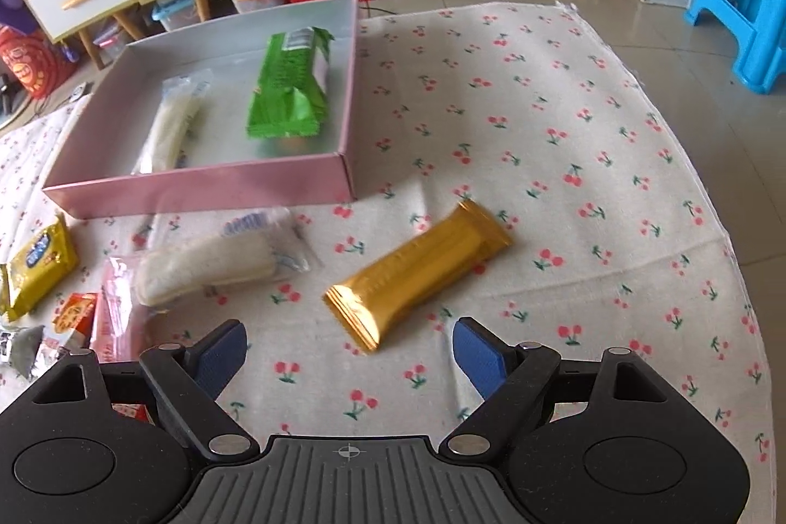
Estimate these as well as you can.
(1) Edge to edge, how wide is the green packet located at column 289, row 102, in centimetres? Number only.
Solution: 4.8
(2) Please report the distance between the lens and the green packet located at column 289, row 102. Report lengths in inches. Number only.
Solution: 10.4
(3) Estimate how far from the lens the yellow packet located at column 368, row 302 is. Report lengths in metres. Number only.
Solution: 0.205
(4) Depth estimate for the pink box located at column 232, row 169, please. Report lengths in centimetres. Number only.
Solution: 22.9
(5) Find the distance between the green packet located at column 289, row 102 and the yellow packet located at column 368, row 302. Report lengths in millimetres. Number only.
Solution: 144
